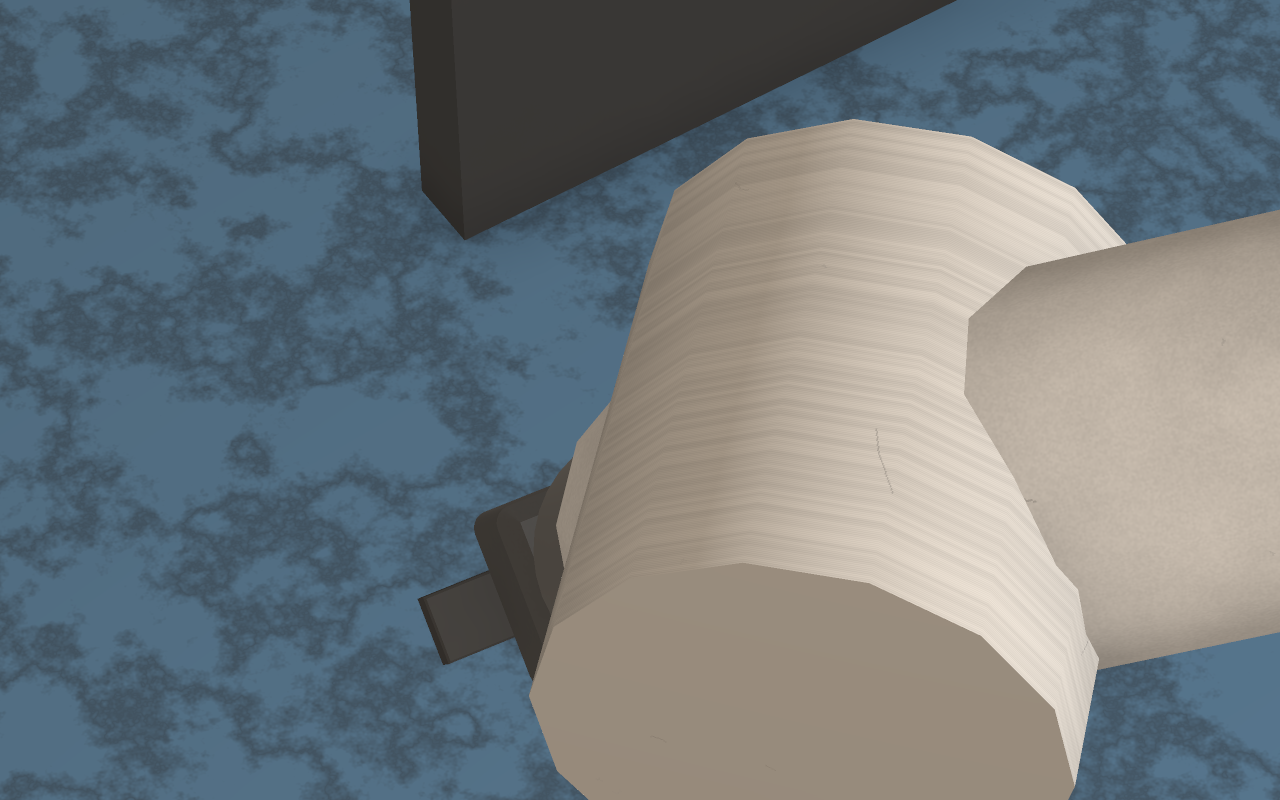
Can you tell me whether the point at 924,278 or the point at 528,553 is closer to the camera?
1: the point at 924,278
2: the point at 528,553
1: the point at 924,278
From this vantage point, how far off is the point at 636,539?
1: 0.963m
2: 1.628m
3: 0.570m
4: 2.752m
1: 0.963m
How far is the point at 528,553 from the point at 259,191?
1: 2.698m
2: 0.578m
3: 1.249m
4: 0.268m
3: 1.249m
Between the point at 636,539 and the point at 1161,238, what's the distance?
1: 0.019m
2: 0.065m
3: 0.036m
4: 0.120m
4: 0.120m
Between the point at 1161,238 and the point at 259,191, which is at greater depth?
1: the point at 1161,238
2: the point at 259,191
2: the point at 259,191
